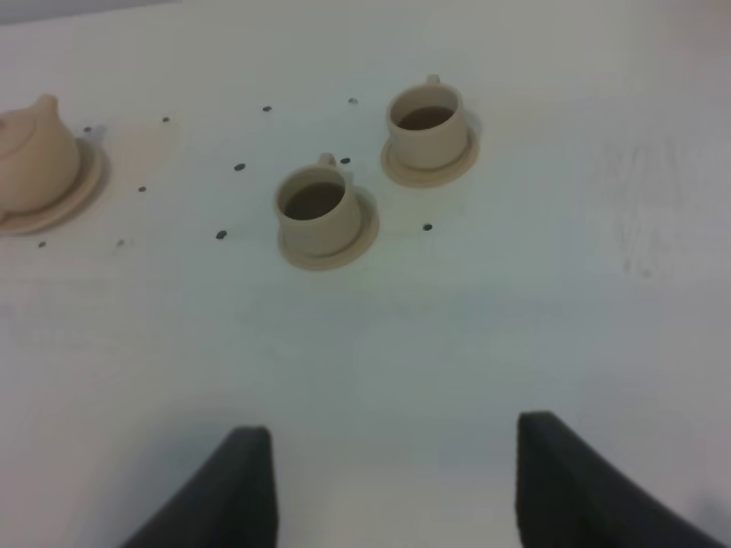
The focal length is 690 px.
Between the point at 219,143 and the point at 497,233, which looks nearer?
the point at 497,233

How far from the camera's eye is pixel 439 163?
18.77 inches

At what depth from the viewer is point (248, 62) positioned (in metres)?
0.636

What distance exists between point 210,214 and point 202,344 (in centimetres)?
11.8

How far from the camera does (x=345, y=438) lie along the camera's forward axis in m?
0.379

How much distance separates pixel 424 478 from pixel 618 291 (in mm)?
155

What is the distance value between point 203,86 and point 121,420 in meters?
0.333

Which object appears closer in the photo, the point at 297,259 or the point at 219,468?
the point at 219,468

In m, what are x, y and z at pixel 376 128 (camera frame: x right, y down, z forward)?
(0.010, -0.117, 0.537)

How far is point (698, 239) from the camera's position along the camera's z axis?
40.6 cm

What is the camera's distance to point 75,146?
21.91 inches

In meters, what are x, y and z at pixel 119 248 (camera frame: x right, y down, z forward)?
(-0.183, -0.023, 0.519)

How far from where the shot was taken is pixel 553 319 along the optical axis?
39.5 cm

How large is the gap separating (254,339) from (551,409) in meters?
0.186

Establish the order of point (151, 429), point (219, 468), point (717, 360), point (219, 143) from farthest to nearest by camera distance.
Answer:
point (219, 143) > point (151, 429) > point (717, 360) > point (219, 468)

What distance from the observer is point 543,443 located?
0.103 m

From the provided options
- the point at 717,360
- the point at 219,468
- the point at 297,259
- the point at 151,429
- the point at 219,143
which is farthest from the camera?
the point at 219,143

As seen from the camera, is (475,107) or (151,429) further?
(475,107)

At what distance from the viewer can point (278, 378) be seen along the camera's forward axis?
0.414 metres

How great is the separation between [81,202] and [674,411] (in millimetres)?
456

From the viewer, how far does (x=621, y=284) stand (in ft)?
1.310

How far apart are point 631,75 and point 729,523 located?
12.82 inches

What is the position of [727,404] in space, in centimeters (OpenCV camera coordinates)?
(17.9, 6.2, 34.3)
